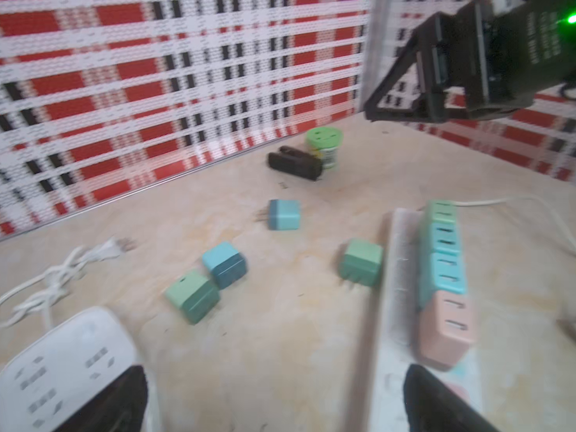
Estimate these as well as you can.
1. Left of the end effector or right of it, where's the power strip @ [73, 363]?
left
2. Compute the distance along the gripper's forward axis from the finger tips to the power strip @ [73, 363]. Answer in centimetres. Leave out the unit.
9.7
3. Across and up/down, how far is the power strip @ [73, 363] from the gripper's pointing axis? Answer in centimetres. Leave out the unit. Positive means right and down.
(-17.5, 11.1)
